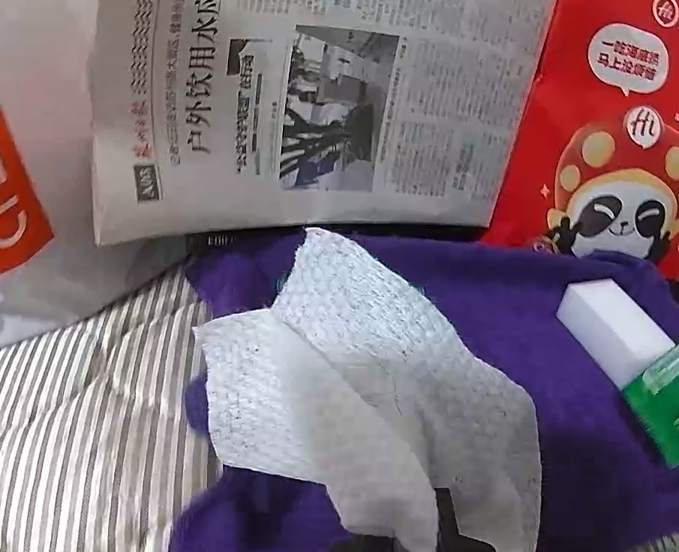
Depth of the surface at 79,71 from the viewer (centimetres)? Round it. Maybe 19 cm.
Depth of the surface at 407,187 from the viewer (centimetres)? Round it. Maybe 30 cm.
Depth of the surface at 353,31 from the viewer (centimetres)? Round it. Maybe 25 cm.
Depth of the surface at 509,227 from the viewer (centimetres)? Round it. Maybe 33 cm.
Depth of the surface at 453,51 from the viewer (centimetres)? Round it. Maybe 26 cm.
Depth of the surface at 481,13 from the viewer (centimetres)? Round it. Maybe 25 cm.
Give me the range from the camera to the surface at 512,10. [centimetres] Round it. 25 cm.
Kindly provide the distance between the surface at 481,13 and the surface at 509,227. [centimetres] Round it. Around 16 cm, point to point.
